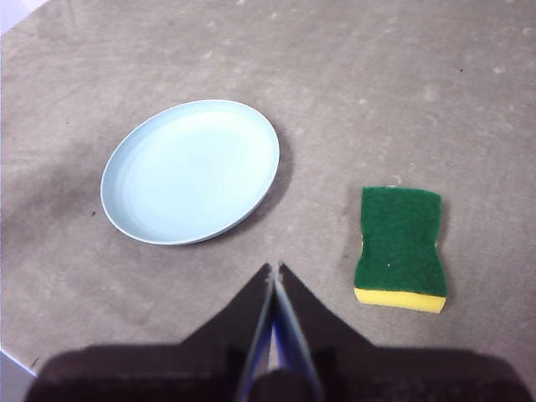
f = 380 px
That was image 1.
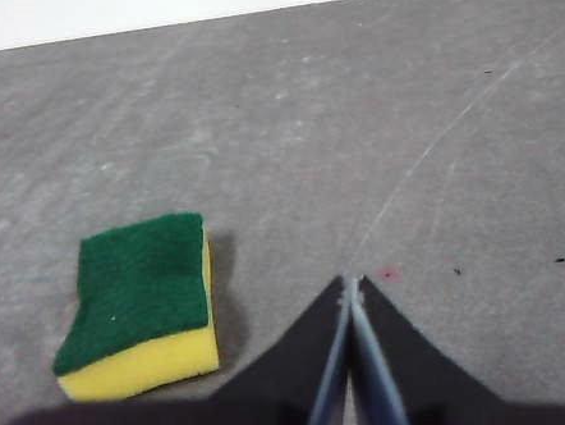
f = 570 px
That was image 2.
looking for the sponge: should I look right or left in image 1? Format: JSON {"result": "right"}
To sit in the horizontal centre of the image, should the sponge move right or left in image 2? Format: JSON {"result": "right"}
